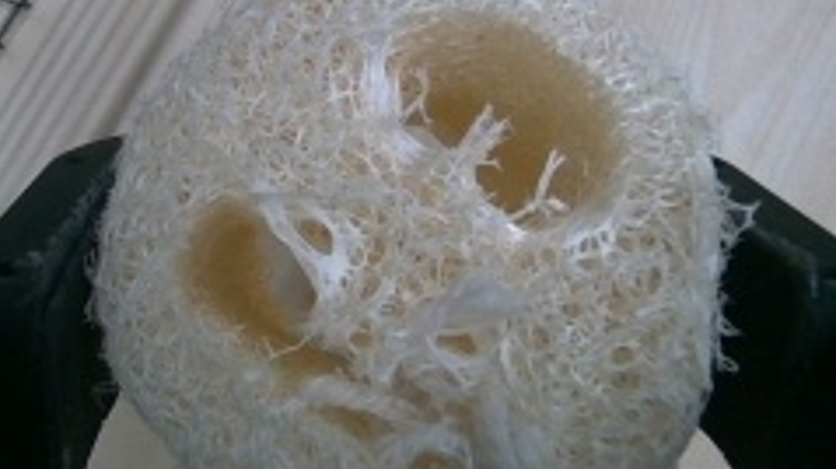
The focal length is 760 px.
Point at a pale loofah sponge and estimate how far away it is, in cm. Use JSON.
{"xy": [421, 225], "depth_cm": 6.9}
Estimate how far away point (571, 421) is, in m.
0.066
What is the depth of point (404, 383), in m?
0.066
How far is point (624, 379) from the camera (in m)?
0.067
